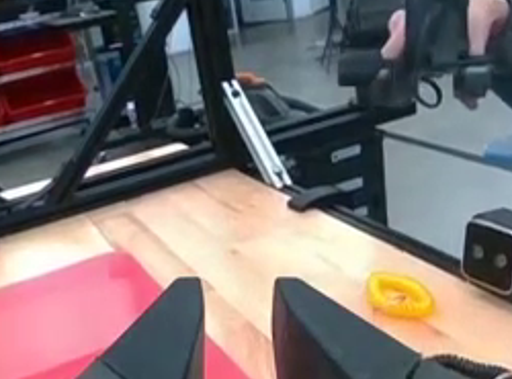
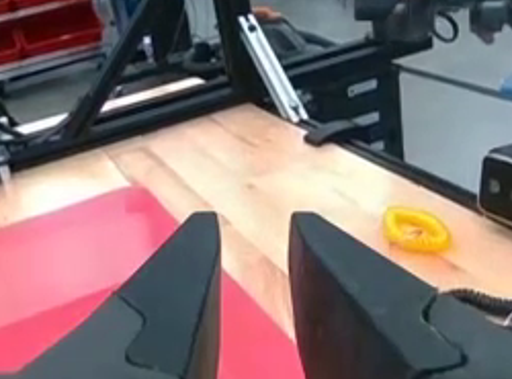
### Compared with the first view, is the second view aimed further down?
Yes

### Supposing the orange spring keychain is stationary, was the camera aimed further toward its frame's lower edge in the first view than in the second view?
No

